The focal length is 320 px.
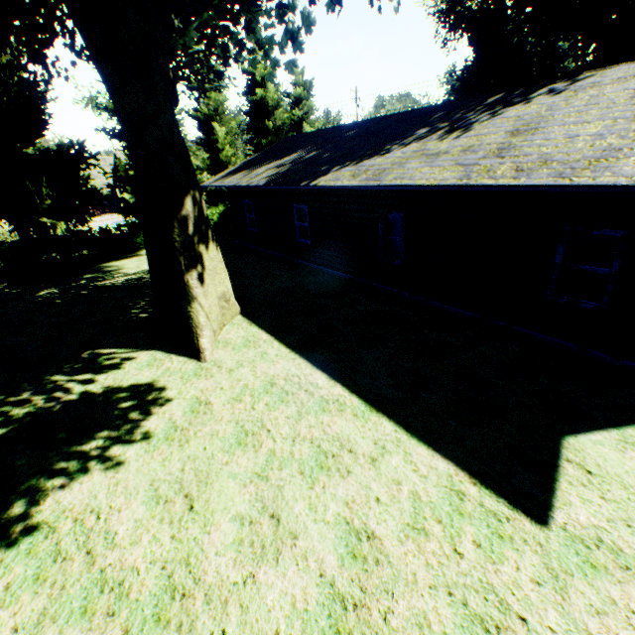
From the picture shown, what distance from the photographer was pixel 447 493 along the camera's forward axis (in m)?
4.39

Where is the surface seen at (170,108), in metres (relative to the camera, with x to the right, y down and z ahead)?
(-3.47, -4.92, 7.48)

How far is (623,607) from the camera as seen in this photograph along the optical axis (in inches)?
125

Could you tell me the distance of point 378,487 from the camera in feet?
15.0

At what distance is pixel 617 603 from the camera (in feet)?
10.6

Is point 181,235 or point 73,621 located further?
point 181,235

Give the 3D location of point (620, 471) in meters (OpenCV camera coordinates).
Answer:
(4.26, 2.17, 4.46)

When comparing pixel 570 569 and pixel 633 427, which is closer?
pixel 570 569

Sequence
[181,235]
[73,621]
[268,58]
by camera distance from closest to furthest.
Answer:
[73,621], [181,235], [268,58]

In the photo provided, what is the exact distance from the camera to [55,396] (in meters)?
7.21

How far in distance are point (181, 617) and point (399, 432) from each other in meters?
3.73

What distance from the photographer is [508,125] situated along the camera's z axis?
26.4 ft

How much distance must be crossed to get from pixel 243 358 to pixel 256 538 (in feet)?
14.5

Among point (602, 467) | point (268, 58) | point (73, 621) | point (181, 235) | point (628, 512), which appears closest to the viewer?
point (73, 621)

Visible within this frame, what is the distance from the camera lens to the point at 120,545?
4148 millimetres

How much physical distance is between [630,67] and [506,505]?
11081 millimetres

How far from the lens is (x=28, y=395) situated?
733 cm

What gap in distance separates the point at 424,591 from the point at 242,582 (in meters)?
2.03

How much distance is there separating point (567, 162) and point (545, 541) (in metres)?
5.99

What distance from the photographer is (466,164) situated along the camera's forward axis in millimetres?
7137

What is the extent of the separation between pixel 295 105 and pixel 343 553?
34.2 meters

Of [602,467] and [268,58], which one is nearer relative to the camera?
[602,467]

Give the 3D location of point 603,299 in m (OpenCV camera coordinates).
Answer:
(5.70, -0.37, 6.32)
